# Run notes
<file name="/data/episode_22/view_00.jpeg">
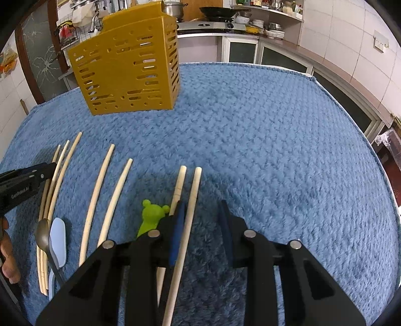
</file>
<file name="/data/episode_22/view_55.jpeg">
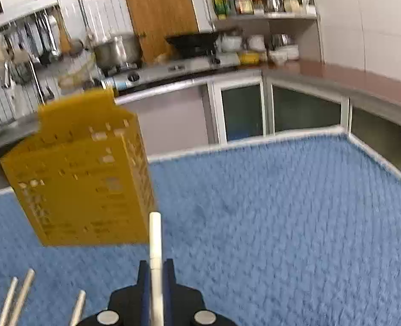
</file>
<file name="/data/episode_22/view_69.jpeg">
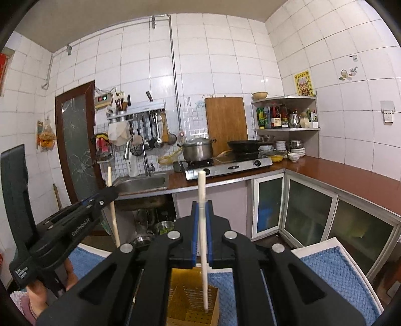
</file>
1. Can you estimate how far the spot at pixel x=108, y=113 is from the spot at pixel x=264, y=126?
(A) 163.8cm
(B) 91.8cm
A
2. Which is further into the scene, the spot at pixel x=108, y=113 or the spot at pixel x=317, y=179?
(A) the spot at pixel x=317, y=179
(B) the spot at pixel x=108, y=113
B
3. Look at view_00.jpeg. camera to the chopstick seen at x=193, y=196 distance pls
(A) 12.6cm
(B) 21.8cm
A
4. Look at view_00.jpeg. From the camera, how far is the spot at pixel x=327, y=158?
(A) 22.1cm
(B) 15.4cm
B
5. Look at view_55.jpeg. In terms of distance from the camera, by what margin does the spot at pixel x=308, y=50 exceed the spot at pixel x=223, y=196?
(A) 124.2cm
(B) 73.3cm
A
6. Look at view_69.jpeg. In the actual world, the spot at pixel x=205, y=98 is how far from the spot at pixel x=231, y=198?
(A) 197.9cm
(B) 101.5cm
B
